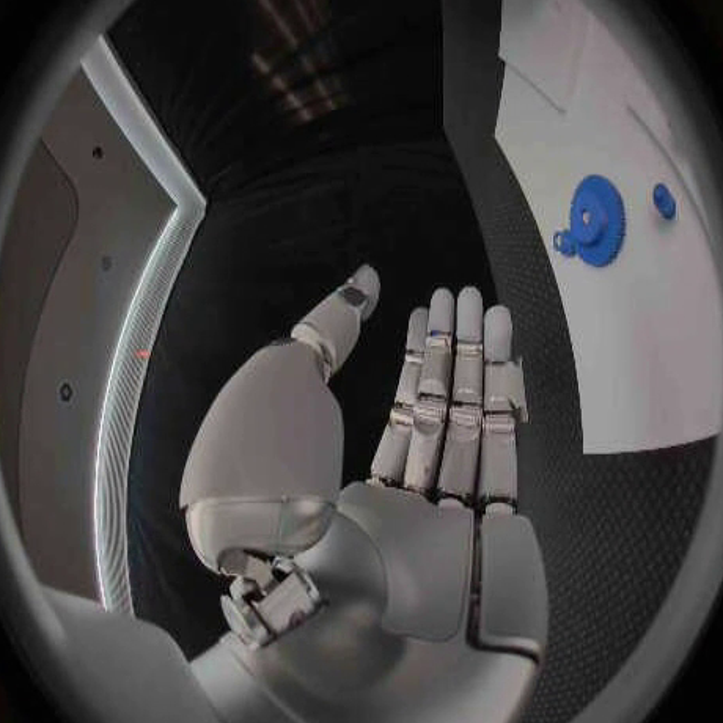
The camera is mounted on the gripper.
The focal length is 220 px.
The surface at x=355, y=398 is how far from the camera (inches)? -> 25.7
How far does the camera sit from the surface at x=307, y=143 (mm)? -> 1038
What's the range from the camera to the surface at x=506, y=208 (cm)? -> 24.8
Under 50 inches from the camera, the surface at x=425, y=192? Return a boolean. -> True
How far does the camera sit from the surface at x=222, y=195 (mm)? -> 1246
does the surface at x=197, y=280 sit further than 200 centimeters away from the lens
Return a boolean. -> False
